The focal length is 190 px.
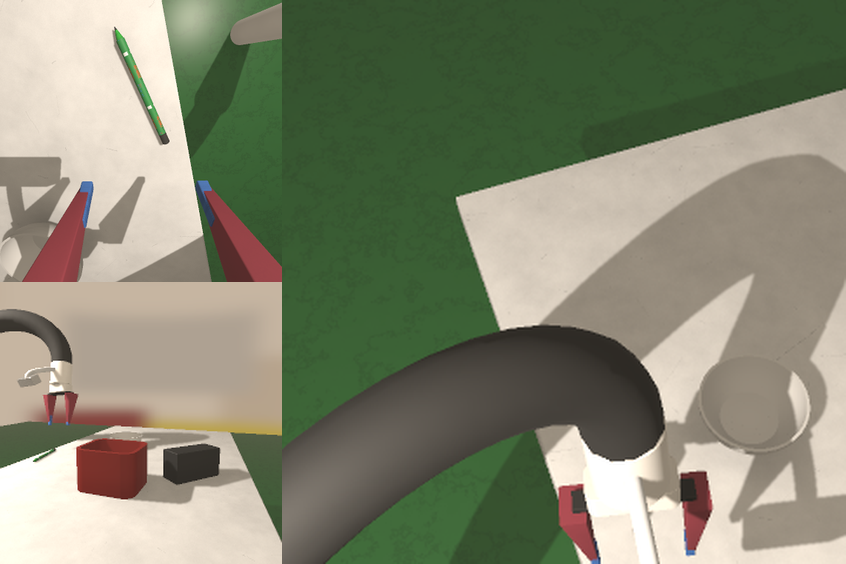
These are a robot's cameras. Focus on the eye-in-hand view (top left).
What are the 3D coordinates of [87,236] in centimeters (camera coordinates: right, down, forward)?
(-8.2, 14.7, 29.0)

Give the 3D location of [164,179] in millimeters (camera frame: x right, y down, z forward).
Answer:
(30, 49, 247)

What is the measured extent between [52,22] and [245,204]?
1236 millimetres

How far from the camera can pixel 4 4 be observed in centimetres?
17.4

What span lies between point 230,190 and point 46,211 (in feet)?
3.37

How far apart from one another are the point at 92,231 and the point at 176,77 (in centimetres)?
73.8

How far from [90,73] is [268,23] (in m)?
0.59

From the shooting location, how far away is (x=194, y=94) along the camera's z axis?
879 mm

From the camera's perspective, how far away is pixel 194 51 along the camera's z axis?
2.664 ft

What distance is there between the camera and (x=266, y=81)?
854 mm

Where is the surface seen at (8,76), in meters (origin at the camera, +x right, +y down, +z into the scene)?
(-0.145, -0.070, 0.200)

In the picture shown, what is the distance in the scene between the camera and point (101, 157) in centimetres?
23.6

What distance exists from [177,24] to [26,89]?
2.457 ft

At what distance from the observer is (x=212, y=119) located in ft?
3.03

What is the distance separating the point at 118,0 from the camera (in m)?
0.17

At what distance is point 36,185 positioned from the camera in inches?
10.08

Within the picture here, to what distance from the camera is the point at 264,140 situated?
958mm
